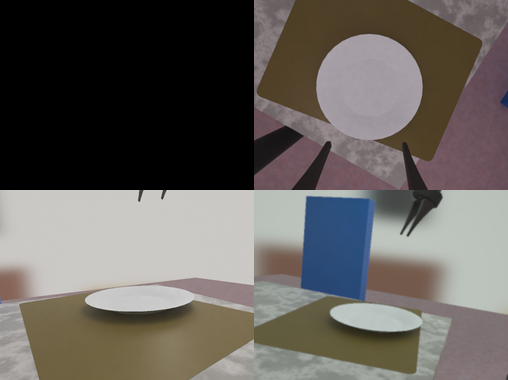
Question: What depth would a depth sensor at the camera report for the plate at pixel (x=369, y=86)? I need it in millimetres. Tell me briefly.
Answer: The depth is 372 millimetres.

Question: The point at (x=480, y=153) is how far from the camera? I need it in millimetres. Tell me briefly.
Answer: Somewhere near 1307 millimetres.

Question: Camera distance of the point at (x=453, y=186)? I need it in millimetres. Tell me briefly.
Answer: About 1295 millimetres.

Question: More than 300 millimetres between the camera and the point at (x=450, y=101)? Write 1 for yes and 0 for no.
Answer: 1

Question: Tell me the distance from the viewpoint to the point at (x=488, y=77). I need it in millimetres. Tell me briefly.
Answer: Its depth is about 1277 millimetres.

